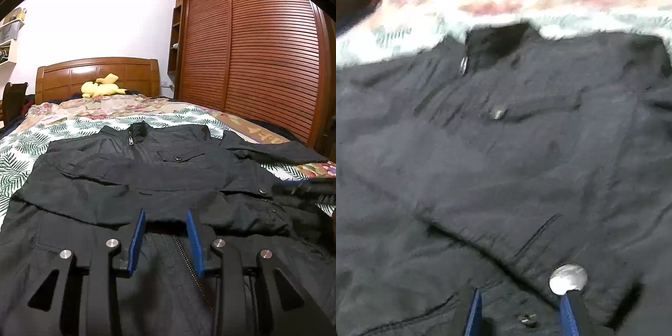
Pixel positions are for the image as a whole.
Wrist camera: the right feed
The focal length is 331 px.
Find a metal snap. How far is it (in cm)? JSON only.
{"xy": [569, 278], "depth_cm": 14.1}
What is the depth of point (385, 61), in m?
0.451
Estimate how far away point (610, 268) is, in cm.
14.5
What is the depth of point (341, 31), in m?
1.007
